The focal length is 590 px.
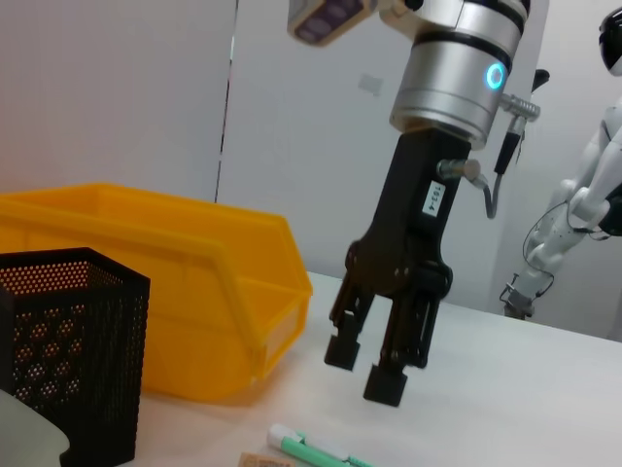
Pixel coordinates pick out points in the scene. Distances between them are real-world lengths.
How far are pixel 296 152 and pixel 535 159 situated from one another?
5.823ft

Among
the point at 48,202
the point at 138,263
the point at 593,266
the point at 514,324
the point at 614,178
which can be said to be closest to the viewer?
the point at 138,263

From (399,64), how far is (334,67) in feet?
0.28

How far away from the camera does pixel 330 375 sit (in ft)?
1.63

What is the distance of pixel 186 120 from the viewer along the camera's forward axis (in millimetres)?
738

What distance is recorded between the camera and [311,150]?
2.687ft

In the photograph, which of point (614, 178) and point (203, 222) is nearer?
point (203, 222)

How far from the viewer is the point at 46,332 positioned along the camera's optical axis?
285 mm

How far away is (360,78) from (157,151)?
28.5 cm

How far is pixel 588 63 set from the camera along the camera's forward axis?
2226 millimetres

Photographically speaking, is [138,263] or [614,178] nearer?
[138,263]

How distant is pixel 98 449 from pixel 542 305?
2.23 metres

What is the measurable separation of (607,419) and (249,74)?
59.3 cm

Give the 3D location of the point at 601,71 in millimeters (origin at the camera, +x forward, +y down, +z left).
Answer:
(2221, -613, -1101)

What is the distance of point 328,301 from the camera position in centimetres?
68.9

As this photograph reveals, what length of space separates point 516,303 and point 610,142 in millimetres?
554

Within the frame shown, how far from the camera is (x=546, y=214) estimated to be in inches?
74.51

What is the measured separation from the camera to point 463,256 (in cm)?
80.5

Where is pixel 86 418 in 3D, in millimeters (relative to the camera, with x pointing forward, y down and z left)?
(313, 96, 114)

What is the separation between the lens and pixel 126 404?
0.33 meters

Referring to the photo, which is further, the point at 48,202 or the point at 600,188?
the point at 600,188

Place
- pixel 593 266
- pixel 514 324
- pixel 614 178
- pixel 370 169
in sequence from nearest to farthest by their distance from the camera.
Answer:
pixel 514 324 → pixel 370 169 → pixel 614 178 → pixel 593 266

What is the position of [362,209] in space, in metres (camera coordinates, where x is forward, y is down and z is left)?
(0.820, -0.037, -0.080)
